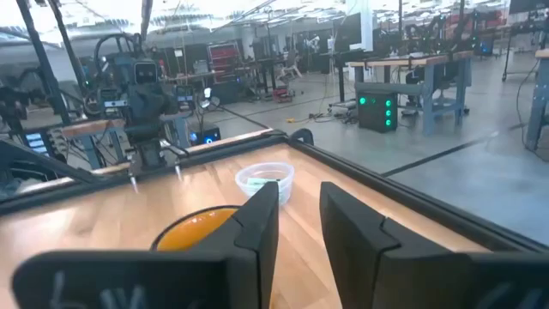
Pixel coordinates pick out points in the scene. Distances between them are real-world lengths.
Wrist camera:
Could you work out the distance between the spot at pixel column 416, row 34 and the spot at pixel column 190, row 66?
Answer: About 11.1 ft.
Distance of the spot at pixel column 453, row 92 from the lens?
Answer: 11.8 ft from the camera.
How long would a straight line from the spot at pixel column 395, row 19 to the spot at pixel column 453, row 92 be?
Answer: Close to 4.0 ft.
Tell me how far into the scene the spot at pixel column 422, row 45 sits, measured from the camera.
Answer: About 10.2 ft from the camera.
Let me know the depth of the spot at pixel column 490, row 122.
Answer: Roughly 10.1 ft.
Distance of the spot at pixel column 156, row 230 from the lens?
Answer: Maybe 1.5 ft.
